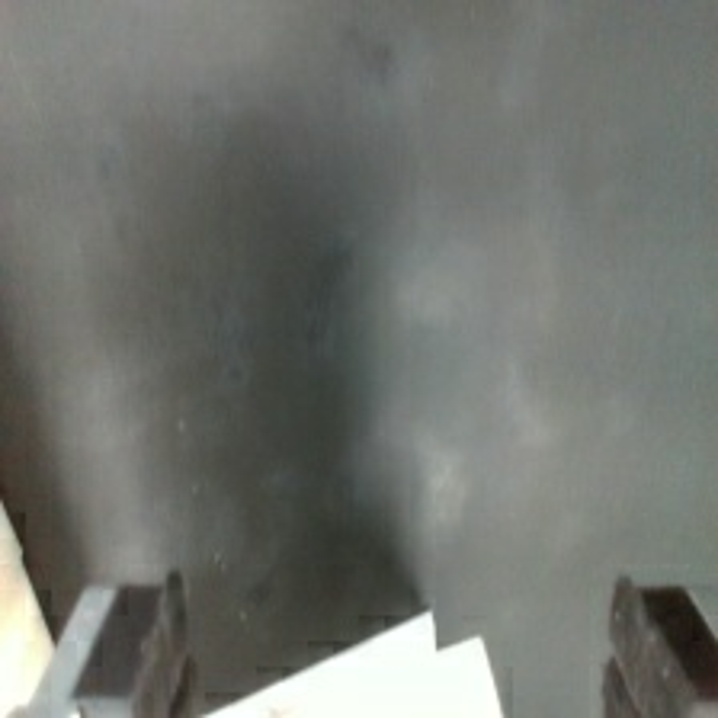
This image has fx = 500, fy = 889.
### i need the depth for the spot at pixel x=459, y=357
Roughly is fine.
149 mm

### distance camera the spot at pixel x=482, y=498
Roughly is fine.
165 mm

### what depth is the spot at pixel x=174, y=72 at
Roughly is fine.
117 mm

### Going by depth from the camera, is the spot at pixel x=8, y=296 the nearer one relative to the spot at pixel x=681, y=286? True or false?
True

### Looking at this photo, what's the depth of the spot at pixel x=296, y=264? Roughly is fine.
134 mm

